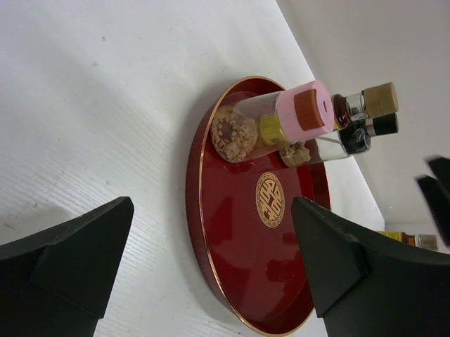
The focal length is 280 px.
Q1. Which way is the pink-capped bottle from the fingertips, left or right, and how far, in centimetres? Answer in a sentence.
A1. My estimate is 3.6cm to the right.

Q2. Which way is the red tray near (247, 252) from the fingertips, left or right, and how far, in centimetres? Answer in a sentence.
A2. My estimate is 3.5cm to the right.

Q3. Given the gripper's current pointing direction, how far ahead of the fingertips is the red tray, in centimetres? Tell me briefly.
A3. Looks like 4.0cm.

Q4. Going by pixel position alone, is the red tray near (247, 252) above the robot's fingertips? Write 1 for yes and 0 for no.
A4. 0.

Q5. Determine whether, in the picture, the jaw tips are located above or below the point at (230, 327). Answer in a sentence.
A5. The jaw tips appear above the point at (230, 327) in the picture.

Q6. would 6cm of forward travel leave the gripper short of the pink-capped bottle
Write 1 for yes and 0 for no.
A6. 1

